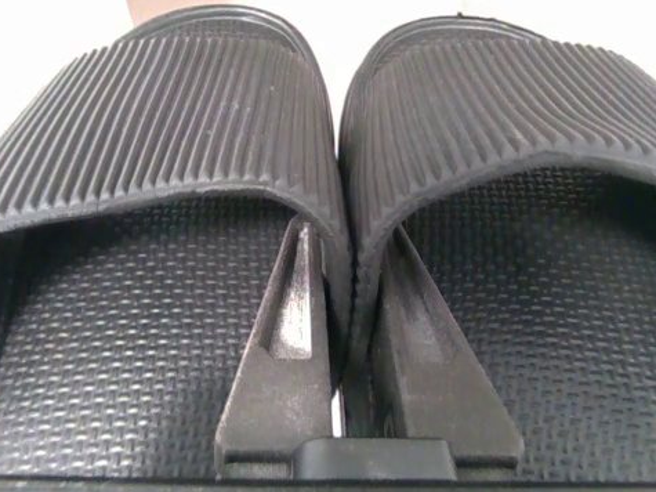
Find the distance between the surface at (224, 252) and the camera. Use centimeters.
about 12 centimeters
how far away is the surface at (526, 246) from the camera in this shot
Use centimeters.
about 13 centimeters
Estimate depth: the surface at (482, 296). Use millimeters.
about 126 millimeters
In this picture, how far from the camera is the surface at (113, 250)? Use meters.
about 0.12 meters
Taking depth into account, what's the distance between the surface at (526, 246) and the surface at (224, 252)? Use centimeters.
about 9 centimeters
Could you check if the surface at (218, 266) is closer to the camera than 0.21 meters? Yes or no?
yes
